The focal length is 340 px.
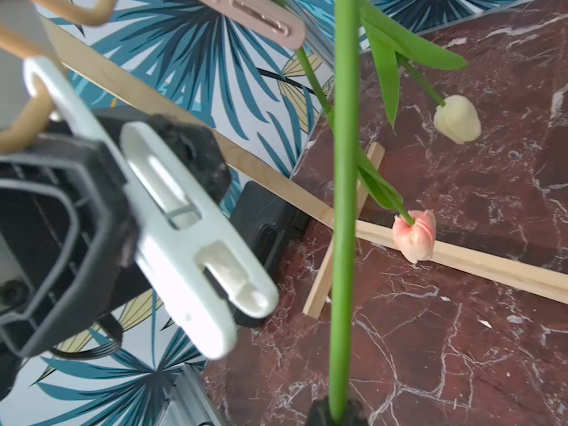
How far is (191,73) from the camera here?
0.685 metres

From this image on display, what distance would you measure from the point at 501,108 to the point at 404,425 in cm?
37.1

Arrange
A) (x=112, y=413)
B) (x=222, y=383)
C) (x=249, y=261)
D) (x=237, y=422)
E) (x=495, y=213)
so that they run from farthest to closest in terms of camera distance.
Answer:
1. (x=112, y=413)
2. (x=222, y=383)
3. (x=237, y=422)
4. (x=495, y=213)
5. (x=249, y=261)

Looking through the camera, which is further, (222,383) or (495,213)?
(222,383)

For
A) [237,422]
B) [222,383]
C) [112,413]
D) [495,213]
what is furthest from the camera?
[112,413]

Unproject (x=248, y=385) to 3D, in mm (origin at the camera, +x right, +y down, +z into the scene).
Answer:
(-53, 265, 563)

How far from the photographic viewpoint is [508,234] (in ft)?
1.083

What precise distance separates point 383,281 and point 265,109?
0.480 metres

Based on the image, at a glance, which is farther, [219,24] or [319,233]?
[219,24]

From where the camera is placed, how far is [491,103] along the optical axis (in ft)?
1.355

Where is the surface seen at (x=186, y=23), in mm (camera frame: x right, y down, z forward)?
(-173, -325, 671)

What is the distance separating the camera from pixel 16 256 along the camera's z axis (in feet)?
0.370

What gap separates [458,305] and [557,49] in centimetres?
31.2

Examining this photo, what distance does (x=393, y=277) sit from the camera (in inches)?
16.69

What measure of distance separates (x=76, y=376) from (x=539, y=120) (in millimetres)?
812

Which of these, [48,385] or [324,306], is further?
[48,385]

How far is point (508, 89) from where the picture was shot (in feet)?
1.315

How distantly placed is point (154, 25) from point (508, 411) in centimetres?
73.3

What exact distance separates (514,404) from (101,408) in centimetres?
70.8

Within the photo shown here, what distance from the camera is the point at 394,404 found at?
13.98 inches

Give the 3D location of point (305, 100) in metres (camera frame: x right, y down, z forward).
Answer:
(0.058, -0.251, 0.822)

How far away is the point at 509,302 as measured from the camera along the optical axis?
304 mm

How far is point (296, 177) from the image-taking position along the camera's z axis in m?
0.715
